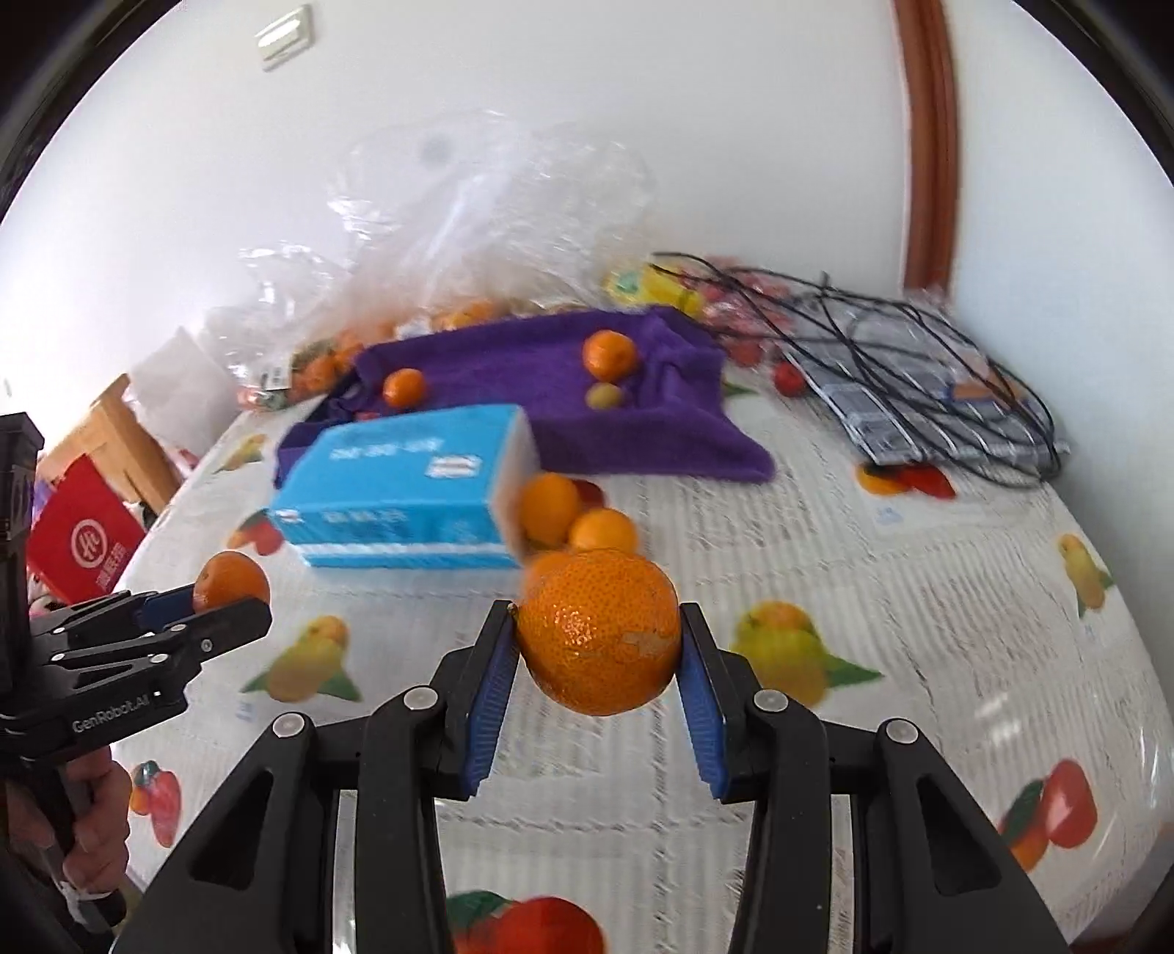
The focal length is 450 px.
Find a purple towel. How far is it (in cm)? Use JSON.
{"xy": [670, 425], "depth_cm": 27.2}
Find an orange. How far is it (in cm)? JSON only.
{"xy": [601, 621], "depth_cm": 10.0}
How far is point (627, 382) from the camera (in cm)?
36.4
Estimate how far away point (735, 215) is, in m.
0.461
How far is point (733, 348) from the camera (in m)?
0.380
